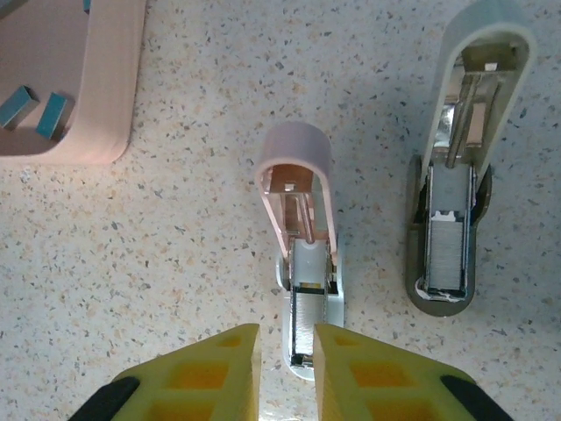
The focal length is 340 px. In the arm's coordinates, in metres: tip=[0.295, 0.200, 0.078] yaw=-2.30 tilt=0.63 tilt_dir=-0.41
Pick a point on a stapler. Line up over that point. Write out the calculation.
Stapler: pixel (298, 158)
Going straight down, the gripper lands at: (316, 311)
Gap right in the picture ~ 0.004 m
Gap up in the picture ~ 0.050 m
Picture right, in the arm's axes = (cos(yaw), sin(yaw)) = (cos(-2.30), sin(-2.30)) = (-0.666, -0.746)
Picture up, in the arm's axes = (-sin(yaw), cos(yaw)) = (0.746, -0.666)
Move = gap right * picture right + gap up * picture up = 0.004 * (-0.666, -0.746) + 0.050 * (0.746, -0.666) = (0.035, -0.036) m
New position = tip + move = (0.295, 0.200) + (0.035, -0.036) = (0.330, 0.164) m
Length of the move = sqrt(0.035**2 + (-0.036)**2) = 0.050 m
Lined up already (within 0.02 m)? 0.050 >= 0.02, so no
